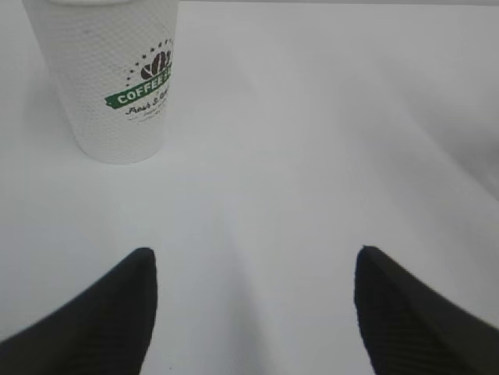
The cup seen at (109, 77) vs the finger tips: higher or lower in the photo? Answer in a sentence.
In the photo, the cup seen at (109, 77) appears higher than the finger tips.
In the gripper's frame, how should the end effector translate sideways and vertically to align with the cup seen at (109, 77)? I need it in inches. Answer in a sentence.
You'd move 2.9 in left and 1.9 in up.
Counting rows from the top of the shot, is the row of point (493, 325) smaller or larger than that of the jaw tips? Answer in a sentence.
The row number is larger for point (493, 325).
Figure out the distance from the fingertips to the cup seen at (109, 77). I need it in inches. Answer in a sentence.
It's 5.2 in.
